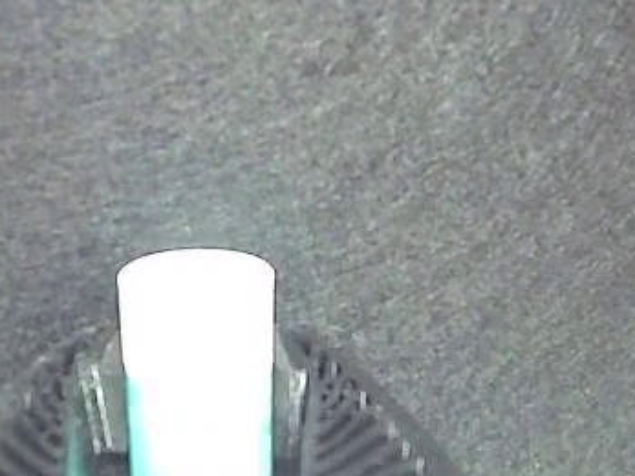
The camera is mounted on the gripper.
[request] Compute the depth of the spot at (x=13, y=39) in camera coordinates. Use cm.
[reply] I'd estimate 8.7 cm.
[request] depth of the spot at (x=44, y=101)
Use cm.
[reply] Estimated at 8.9 cm.
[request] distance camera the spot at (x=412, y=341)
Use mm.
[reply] Roughly 113 mm from the viewpoint.
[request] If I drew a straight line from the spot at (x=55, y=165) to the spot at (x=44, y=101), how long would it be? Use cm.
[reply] Around 0.7 cm, point to point.
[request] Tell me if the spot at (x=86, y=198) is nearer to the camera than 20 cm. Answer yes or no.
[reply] Yes.
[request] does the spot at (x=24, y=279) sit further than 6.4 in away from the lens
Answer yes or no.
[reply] No.
